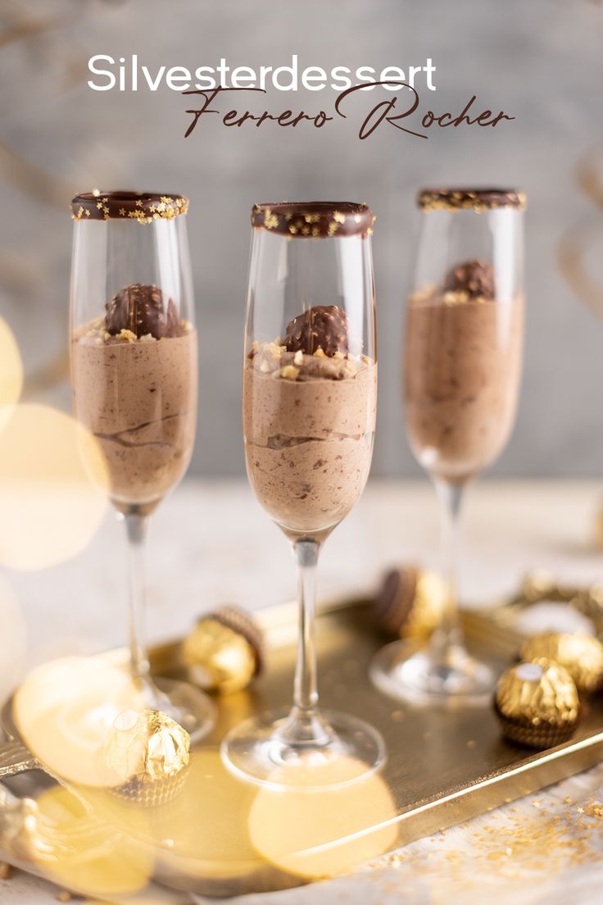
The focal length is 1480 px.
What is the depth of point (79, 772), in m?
0.569
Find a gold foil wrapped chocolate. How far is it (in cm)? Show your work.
Location: (147, 757)
Edge pixels: (146, 711), (147, 805)
Apparent span = sqrt((147 - 146)**2 + (805 - 711)**2) = 94 px
Physical span ~ 3.5 cm
Depth = focal length * physical span / apparent span = 1480 * 3.5 / 94 = 55.1 cm
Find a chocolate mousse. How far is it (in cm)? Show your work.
Location: (308, 420)
Edge pixels: (305, 533), (314, 306)
Apparent span = sqrt((314 - 305)**2 + (533 - 306)**2) = 227 px
Physical span ~ 8.1 cm
Depth = focal length * physical span / apparent span = 1480 * 8.1 / 227 = 52.8 cm
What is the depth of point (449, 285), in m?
0.627
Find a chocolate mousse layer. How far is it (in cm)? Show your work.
Location: (138, 396)
Edge pixels: (129, 287), (147, 510)
Apparent span = sqrt((147 - 129)**2 + (510 - 287)**2) = 224 px
Physical span ~ 8.5 cm
Depth = focal length * physical span / apparent span = 1480 * 8.5 / 224 = 56.2 cm
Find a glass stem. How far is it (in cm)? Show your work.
Location: (306, 664)
Edge pixels: (304, 746), (307, 538)
Apparent span = sqrt((307 - 304)**2 + (746 - 538)**2) = 208 px
Physical span ~ 8.2 cm
Depth = focal length * physical span / apparent span = 1480 * 8.2 / 208 = 58.3 cm
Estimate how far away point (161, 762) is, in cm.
54.1
